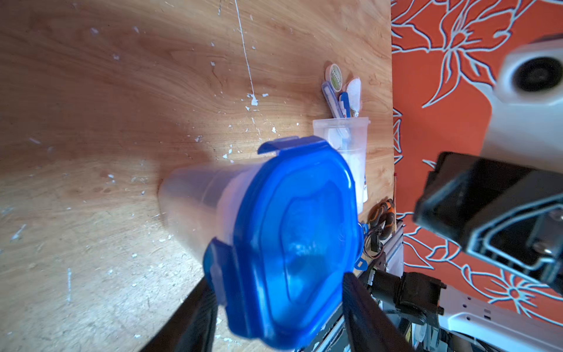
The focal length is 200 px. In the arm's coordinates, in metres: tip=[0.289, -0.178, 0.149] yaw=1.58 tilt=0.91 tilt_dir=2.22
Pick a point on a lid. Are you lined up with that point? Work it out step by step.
Lid: pixel (274, 276)
Going straight down, the gripper lands at: (284, 281)
Error right in the picture ≈ -0.015 m
Error up in the picture ≈ 0.011 m
Picture right, in the arm's axes = (cos(yaw), sin(yaw)) = (cos(1.58), sin(1.58)) = (-0.009, 1.000)
Picture up, in the arm's axes = (-sin(yaw), cos(yaw)) = (-1.000, -0.009)
Move = error right × picture right + error up × picture up = -0.015 × (-0.009, 1.000) + 0.011 × (-1.000, -0.009) = (-0.011, -0.015) m
New position = tip + move = (0.289, -0.178) + (-0.011, -0.015) = (0.278, -0.193) m
Length of the move = √((-0.011)² + (-0.015)²) = 0.019 m
Lined up (within 0.02 m)? 0.019 < 0.02, so yes
